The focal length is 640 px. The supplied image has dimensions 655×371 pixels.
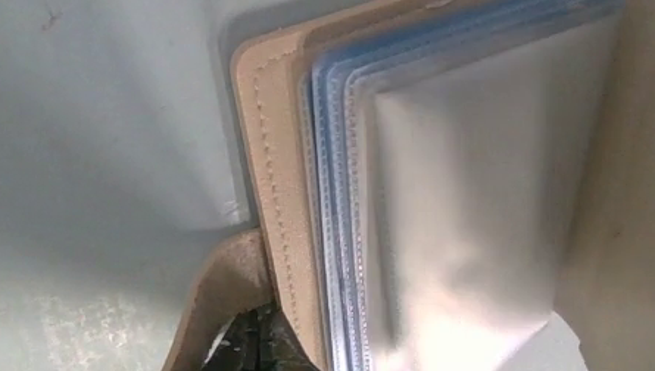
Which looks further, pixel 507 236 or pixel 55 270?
pixel 507 236

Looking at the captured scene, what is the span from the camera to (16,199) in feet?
0.346

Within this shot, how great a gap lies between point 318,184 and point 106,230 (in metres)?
0.043

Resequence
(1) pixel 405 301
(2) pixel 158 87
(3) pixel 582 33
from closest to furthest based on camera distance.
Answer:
(2) pixel 158 87 → (3) pixel 582 33 → (1) pixel 405 301

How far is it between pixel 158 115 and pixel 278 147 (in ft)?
0.080

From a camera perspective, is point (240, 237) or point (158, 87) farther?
point (240, 237)

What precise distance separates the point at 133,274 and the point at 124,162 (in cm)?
2.6

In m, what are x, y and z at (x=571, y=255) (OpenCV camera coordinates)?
(0.061, 0.018, 0.164)

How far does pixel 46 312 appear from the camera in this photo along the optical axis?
12.0cm

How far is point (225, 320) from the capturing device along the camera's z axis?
13.8cm

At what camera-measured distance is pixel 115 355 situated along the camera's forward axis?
133 millimetres

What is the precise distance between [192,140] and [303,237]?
0.113ft

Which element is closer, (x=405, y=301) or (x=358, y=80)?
(x=358, y=80)

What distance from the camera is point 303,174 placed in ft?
0.423

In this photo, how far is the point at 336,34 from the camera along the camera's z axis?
11.9 cm

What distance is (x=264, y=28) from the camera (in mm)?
113

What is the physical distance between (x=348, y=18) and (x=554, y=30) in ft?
0.136

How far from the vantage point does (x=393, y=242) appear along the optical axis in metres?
0.142

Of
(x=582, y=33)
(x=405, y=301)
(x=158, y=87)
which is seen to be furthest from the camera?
(x=405, y=301)

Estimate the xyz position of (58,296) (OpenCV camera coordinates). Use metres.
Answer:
(-0.053, 0.022, 0.119)

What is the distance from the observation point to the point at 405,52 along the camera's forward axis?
12.0 cm

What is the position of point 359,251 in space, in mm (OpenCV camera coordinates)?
(7, 15, 141)
